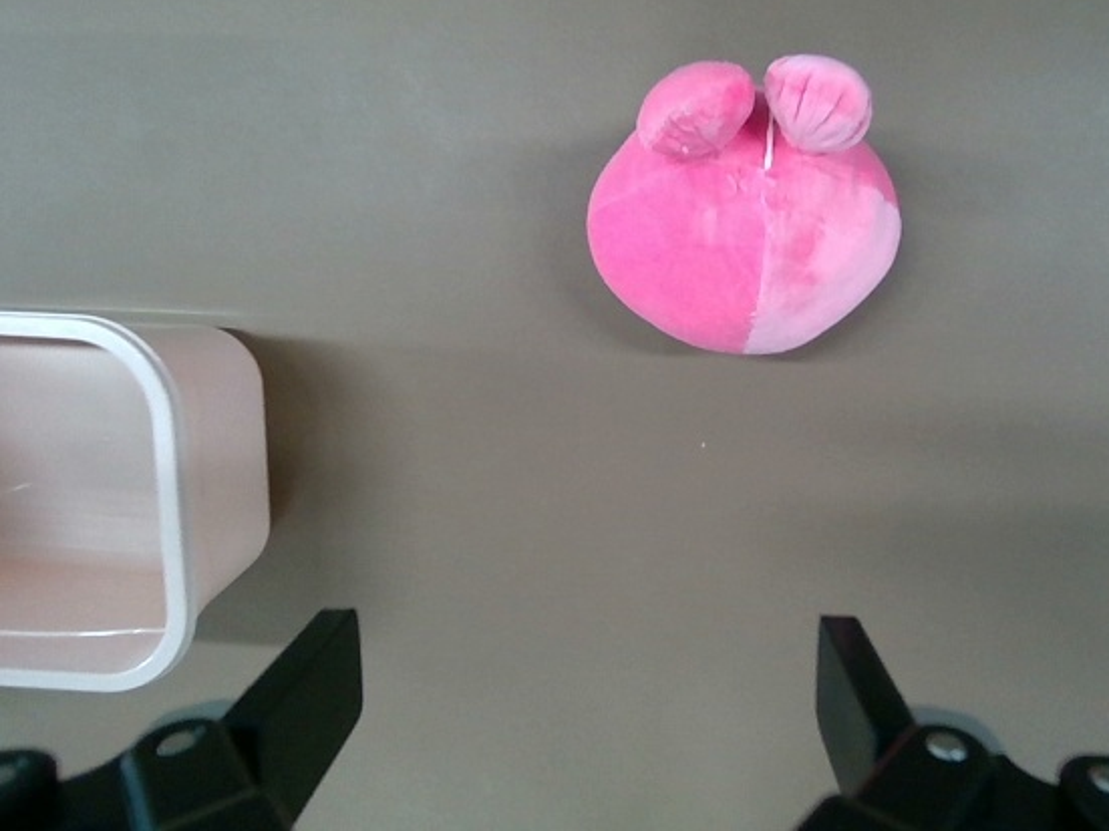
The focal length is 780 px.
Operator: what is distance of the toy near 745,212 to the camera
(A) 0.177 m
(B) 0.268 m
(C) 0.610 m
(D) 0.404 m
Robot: D
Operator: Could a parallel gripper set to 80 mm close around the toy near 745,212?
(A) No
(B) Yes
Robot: A
